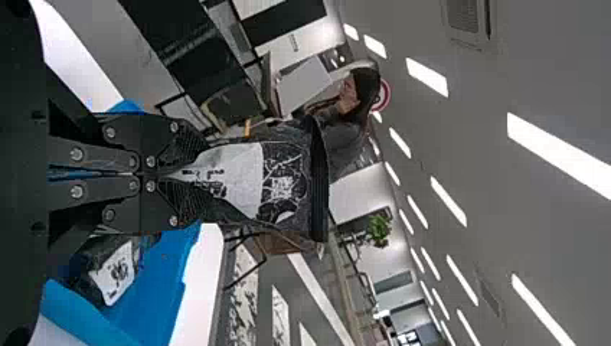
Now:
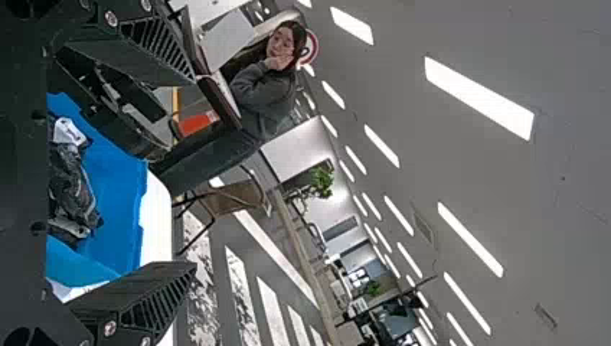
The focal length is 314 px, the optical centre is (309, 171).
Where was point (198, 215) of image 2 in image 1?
[251, 250]
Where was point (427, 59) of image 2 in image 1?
[510, 116]
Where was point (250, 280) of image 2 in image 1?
[292, 326]
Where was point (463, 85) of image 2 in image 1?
[553, 146]
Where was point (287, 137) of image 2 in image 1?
[349, 180]
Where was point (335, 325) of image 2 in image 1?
out of view
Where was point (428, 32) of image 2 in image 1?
[513, 87]
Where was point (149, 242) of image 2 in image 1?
[192, 294]
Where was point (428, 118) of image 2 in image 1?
[506, 178]
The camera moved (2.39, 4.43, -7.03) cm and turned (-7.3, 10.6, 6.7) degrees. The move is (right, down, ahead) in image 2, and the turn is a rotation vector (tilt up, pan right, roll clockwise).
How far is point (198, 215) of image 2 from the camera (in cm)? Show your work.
In image 1: (251, 250)
Lens distortion: small
Without the rotation = (251, 250) rotated by (7.3, -10.6, -6.7) degrees = (198, 221)
Parallax in y = 221 - 215 = 6 px, too small to triangulate
Depth by eye ≈ 308.5 cm
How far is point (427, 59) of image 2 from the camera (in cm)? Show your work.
In image 1: (510, 116)
Lens distortion: small
Without the rotation = (510, 116) rotated by (7.3, -10.6, -6.7) degrees = (432, 62)
Parallax in x = 432 - 427 = 5 px, too small to triangulate
Depth by eye ≈ 304.3 cm
